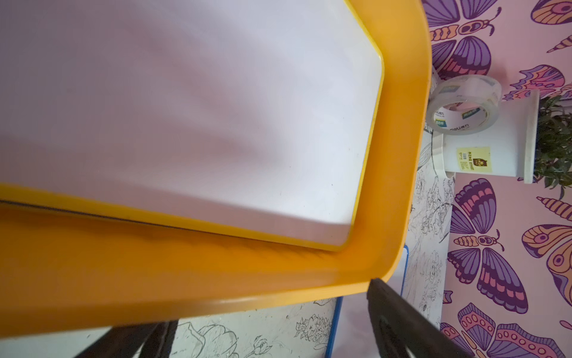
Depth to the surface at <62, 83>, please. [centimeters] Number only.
9.9
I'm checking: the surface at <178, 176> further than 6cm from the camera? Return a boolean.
True
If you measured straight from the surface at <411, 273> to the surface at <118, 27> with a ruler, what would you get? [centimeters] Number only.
55.1
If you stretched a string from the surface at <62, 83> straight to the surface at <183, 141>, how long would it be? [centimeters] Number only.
6.0
